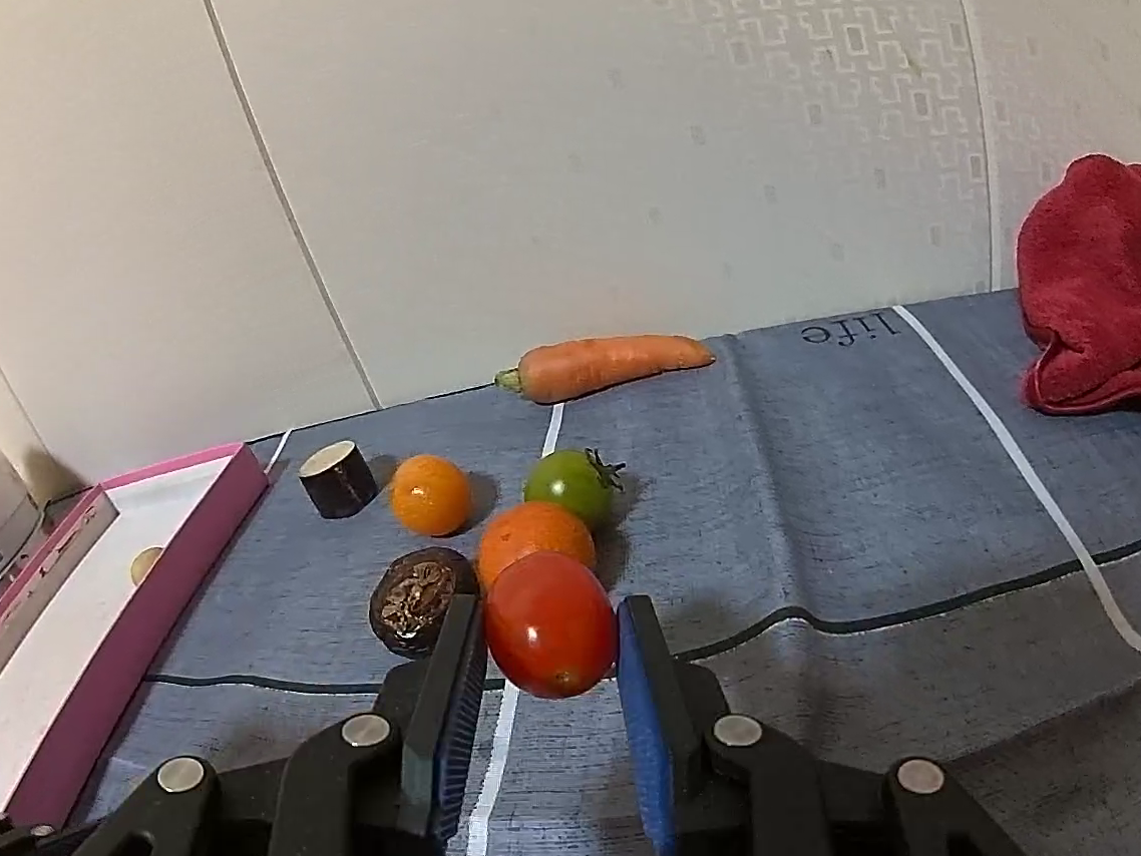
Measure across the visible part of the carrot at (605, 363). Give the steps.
True span ~ 10.9 cm
Opposite edges: (498, 385), (703, 344)
Span in pixels = sqrt((703 - 498)**2 + (385 - 344)**2) = 209 px
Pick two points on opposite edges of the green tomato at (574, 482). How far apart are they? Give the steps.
True span ~ 3.1 cm
Opposite edges: (535, 465), (613, 500)
Span in pixels = sqrt((613 - 535)**2 + (500 - 465)**2) = 85 px
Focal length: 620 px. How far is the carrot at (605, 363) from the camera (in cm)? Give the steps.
Distance from the camera = focal length * true span / span in pixels = 620 * 10.9 / 209 = 32.3 cm
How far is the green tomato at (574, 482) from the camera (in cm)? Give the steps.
Distance from the camera = focal length * true span / span in pixels = 620 * 3.1 / 85 = 22.6 cm
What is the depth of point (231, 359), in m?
0.379
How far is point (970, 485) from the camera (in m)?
0.185
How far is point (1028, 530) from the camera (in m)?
0.159
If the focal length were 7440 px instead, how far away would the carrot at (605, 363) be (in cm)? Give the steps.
Distance from the camera = focal length * true span / span in pixels = 7440 * 10.9 / 209 = 388.0 cm
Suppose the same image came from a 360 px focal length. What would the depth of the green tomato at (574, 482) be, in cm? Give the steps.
Distance from the camera = focal length * true span / span in pixels = 360 * 3.1 / 85 = 13.1 cm
